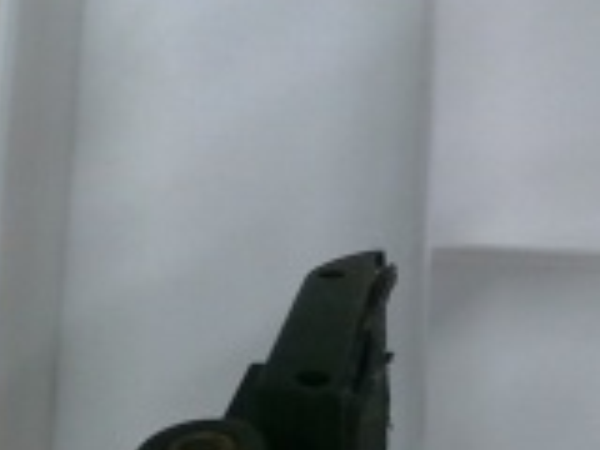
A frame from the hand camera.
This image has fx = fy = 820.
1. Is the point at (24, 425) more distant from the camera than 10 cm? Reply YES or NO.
YES.
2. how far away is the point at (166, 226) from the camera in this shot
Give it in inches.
7.0 in.
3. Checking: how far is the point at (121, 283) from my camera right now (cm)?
17.8 cm.
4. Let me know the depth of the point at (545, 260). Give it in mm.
167 mm.
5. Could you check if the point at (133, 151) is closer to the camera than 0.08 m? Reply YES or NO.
NO.
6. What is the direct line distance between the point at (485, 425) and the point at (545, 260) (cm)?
3.7 cm.
